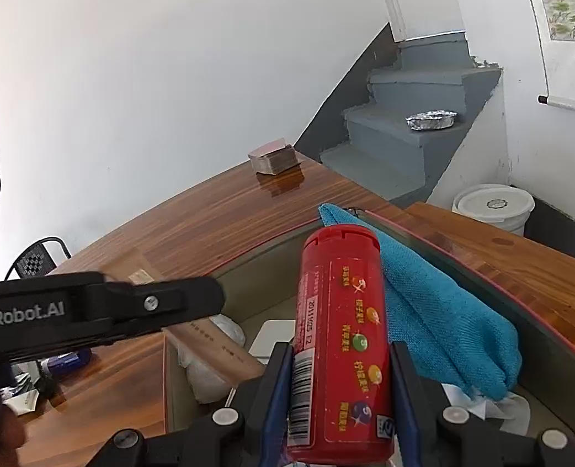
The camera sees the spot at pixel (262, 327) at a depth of 27.9 cm.
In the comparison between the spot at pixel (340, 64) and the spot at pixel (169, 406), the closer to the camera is the spot at pixel (169, 406).
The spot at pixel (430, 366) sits 12.5 cm from the camera.
